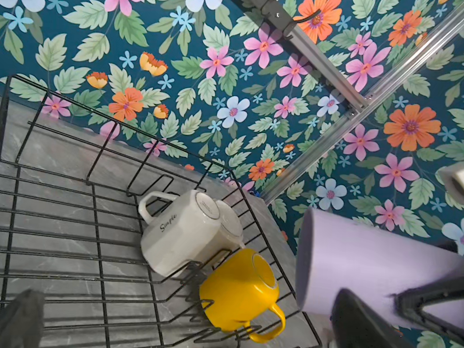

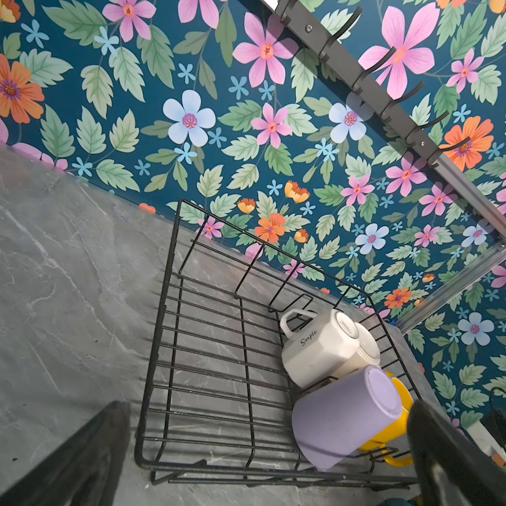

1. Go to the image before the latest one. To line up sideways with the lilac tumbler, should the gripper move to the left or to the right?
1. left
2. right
2.
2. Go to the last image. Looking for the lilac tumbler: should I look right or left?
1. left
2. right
2.
